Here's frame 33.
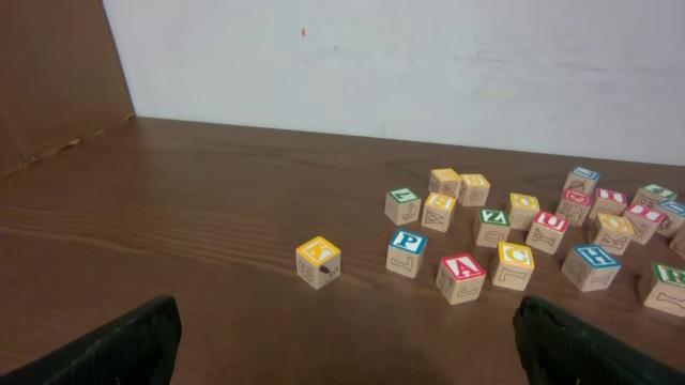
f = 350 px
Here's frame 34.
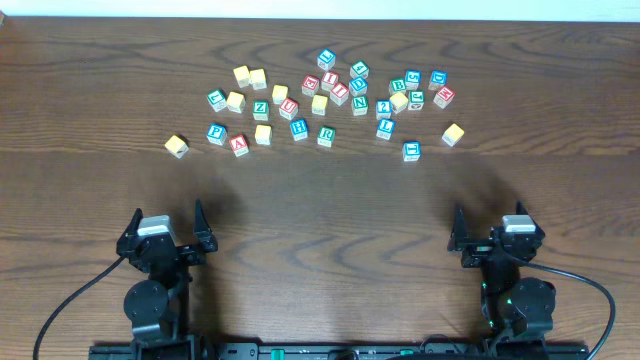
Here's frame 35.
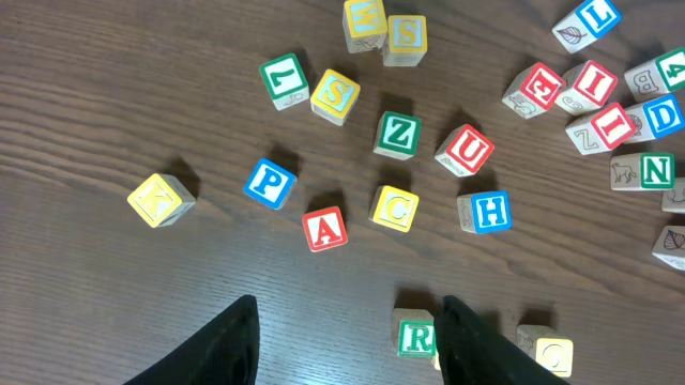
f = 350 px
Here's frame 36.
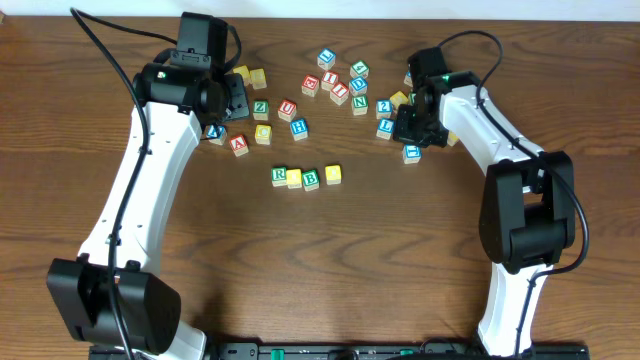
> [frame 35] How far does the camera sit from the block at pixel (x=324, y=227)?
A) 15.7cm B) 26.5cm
B) 26.5cm
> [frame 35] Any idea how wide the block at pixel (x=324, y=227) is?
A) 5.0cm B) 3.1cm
B) 3.1cm
